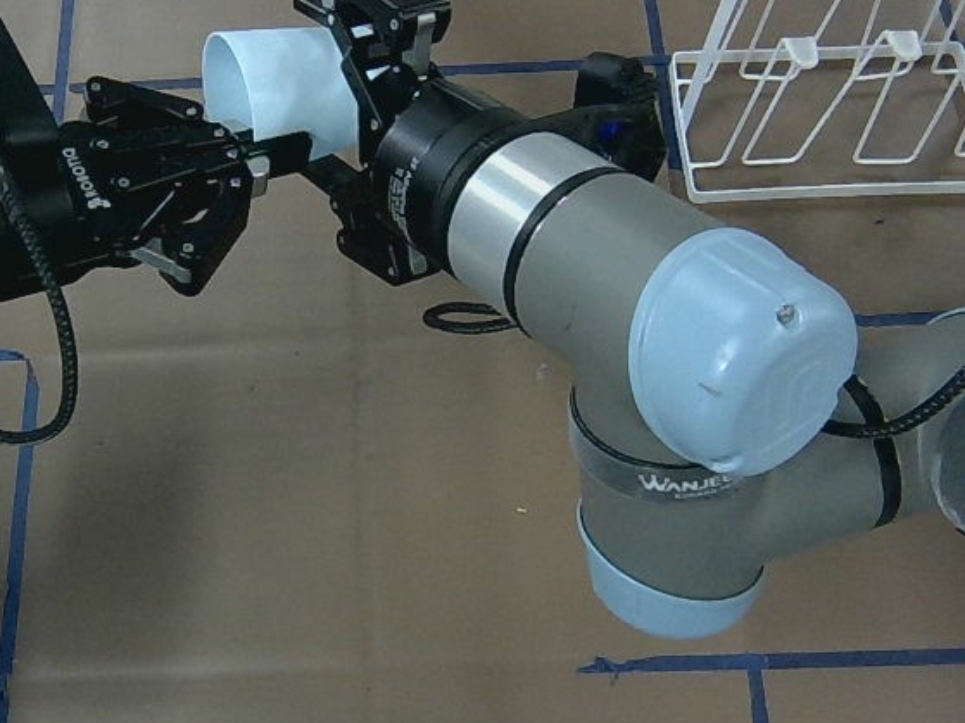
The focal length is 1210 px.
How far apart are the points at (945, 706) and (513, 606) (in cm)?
27.5
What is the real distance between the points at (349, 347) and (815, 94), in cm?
42.0
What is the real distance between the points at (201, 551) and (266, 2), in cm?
48.0
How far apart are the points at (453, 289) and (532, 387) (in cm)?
9.7
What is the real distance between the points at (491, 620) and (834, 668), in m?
0.22
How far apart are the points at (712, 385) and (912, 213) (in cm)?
60.9
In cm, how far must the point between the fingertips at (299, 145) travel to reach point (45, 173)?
14.0
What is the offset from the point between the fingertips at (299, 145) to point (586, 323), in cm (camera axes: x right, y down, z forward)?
10.8, 9.4, -16.9
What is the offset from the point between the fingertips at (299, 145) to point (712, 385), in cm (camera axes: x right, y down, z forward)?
14.1, 11.6, -21.1
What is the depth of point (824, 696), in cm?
76.5
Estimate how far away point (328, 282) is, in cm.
90.8
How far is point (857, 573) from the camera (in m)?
0.80
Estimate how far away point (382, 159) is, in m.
0.53
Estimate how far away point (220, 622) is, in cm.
80.3
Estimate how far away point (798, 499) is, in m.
0.48
